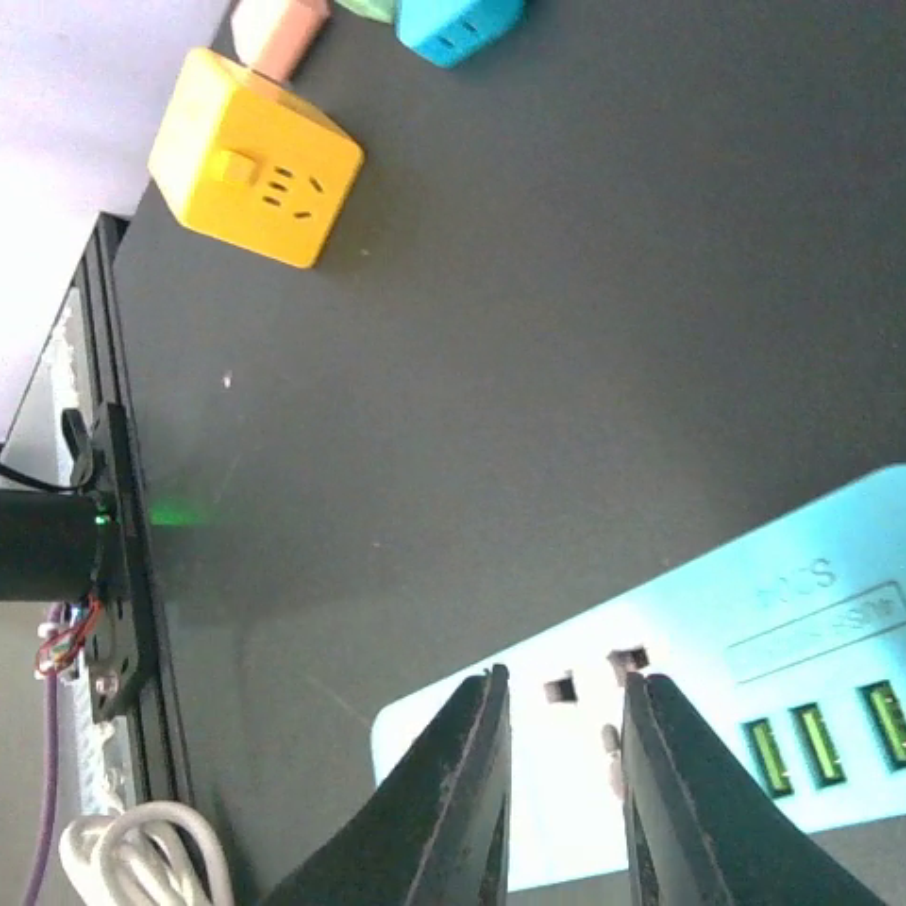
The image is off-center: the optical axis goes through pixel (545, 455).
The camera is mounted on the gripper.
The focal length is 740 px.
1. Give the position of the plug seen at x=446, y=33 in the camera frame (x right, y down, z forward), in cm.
[-3.5, -15.1, 26.2]
